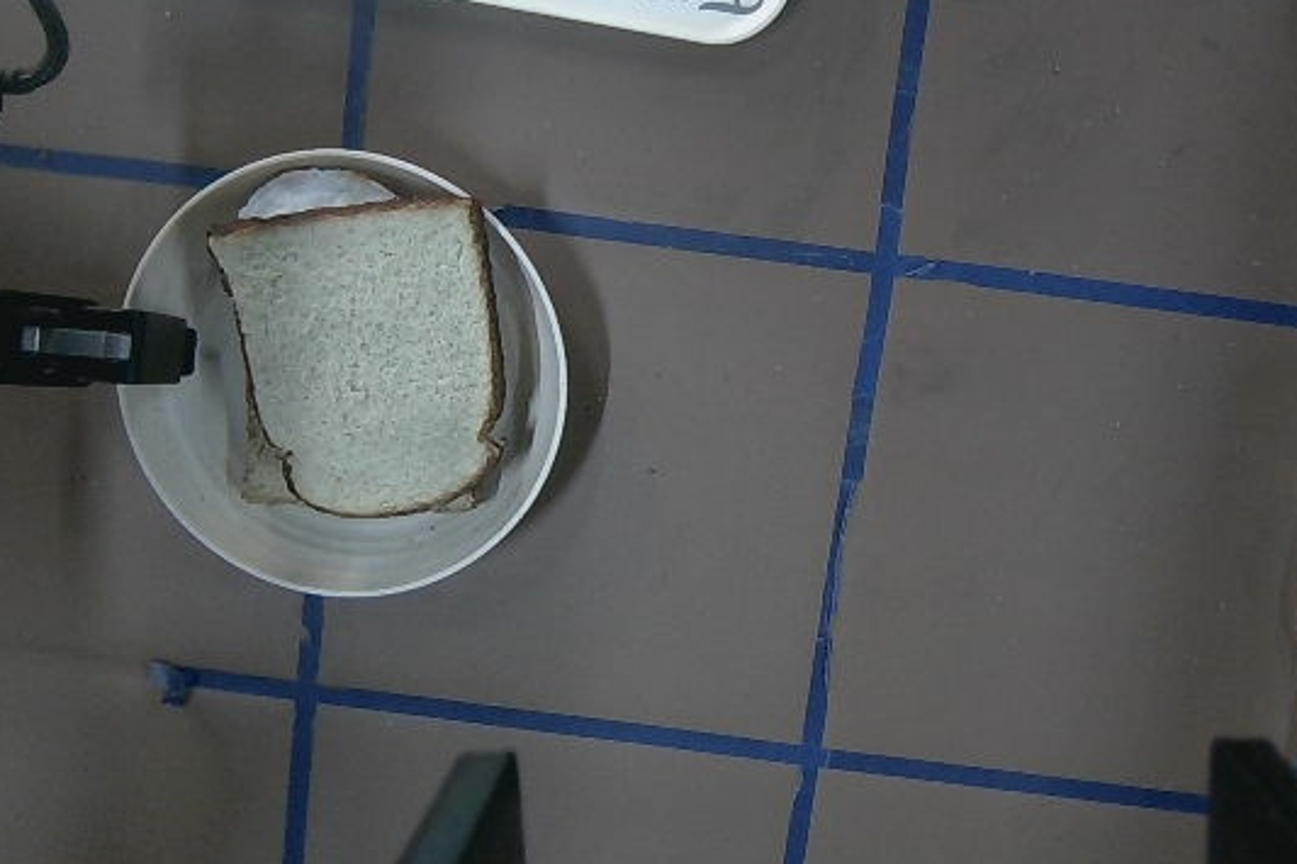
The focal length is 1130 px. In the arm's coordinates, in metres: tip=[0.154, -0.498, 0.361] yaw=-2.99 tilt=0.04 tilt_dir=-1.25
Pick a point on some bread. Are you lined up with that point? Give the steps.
Bread: at (366, 300)
Going straight down, the gripper lands at: (808, 431)
Offset right in the image ~ -0.186 m
Offset up in the image ~ 0.066 m
Image right, in the arm's axes = (cos(yaw), sin(yaw)) = (cos(-2.99), sin(-2.99)) = (-0.989, -0.151)
Image up, in the arm's axes = (-sin(yaw), cos(yaw)) = (0.151, -0.989)
Move = offset right * image right + offset up * image up = -0.186 * (-0.989, -0.151) + 0.066 * (0.151, -0.989) = (0.194, -0.037) m
Goal = tip + move = (0.154, -0.498) + (0.194, -0.037) = (0.348, -0.535) m
Length of the move = sqrt(0.194**2 + (-0.037)**2) = 0.197 m
Lined up (within 0.02 m)? 0.197 >= 0.02, so no
